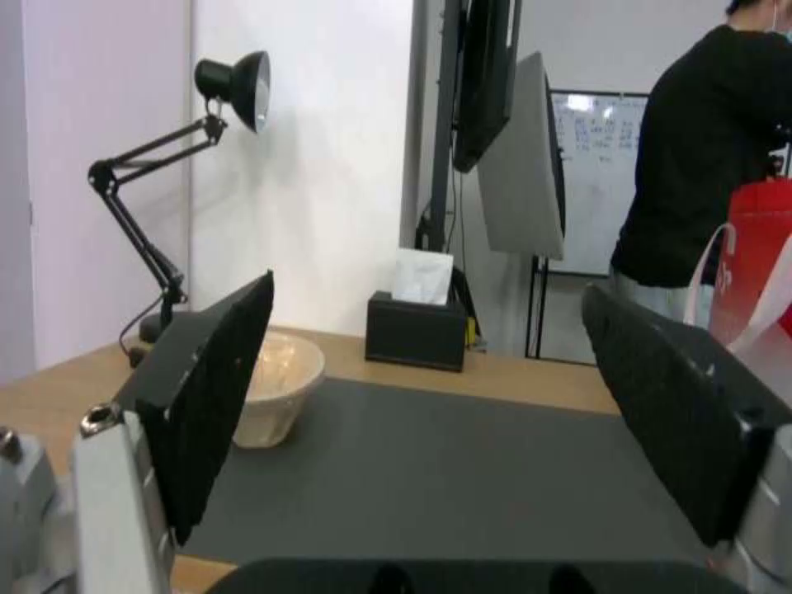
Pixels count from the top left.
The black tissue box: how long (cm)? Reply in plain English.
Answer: Best guess, 19.3 cm.
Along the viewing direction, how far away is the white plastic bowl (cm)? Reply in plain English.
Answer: Roughly 58.8 cm.
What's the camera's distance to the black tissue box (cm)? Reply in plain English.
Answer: Around 79.2 cm.
